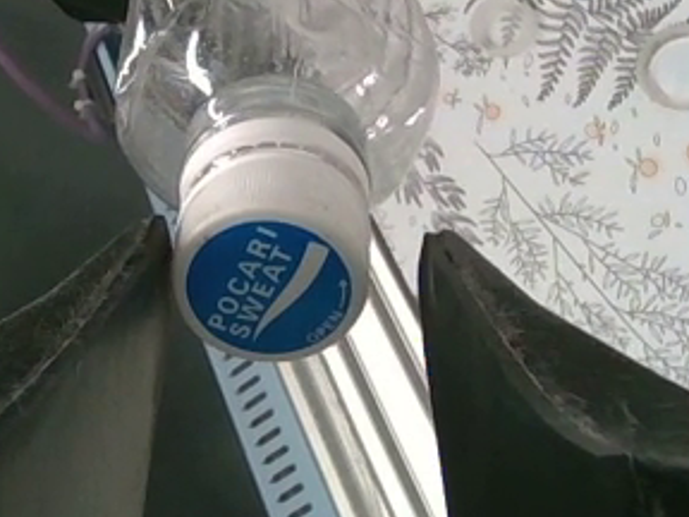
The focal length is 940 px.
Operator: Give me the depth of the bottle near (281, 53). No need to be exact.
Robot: Approx. 16cm
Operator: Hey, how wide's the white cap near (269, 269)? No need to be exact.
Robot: Approx. 3cm
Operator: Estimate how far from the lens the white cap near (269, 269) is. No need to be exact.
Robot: Approx. 13cm
